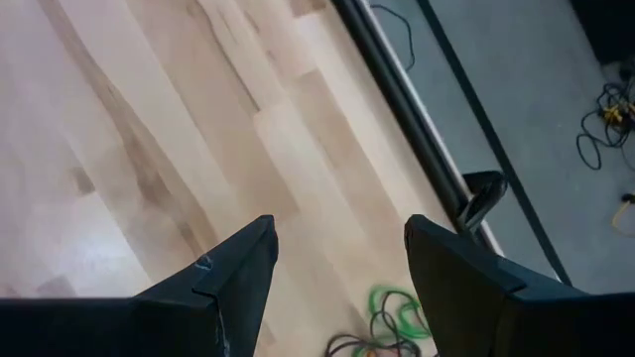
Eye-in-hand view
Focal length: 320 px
- deeper object, the spot at pixel <299, 79> vs the spot at pixel <181, 246>: The spot at pixel <299, 79>.
- spatial distance the spot at pixel <299, 79> to the spot at pixel <124, 175>: 17 cm.
- the spot at pixel <195, 127> z-depth: 27 cm.
- the spot at pixel <376, 269> range from camera: 31 cm.
